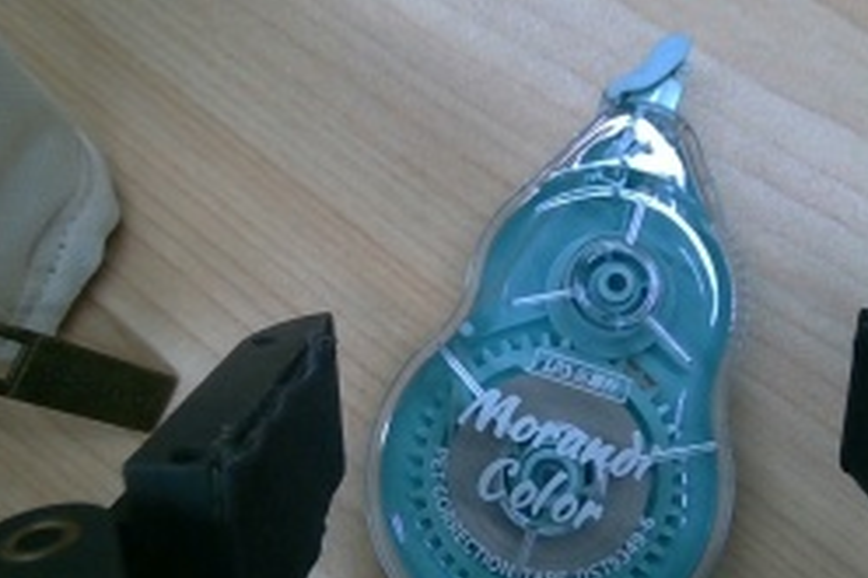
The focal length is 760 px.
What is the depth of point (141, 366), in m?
0.117
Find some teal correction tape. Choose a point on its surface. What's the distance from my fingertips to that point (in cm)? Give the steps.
Where the fingertips would meet: pixel (587, 348), depth ≈ 11.2 cm
Teal correction tape: pixel (551, 467), depth ≈ 10.8 cm
Ahead = object depth - fingertip depth = 10.8 - 11.2 = -0.4 cm
Right of the fingertips ≈ -0.5 cm
Down from the fingertips ≈ 1.7 cm
Total distance = √(ahead² + right² + down²) = √((-0.4)² + (-0.5)² + 1.7²) = 1.8 cm
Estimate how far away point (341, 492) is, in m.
0.118
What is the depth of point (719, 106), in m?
0.128
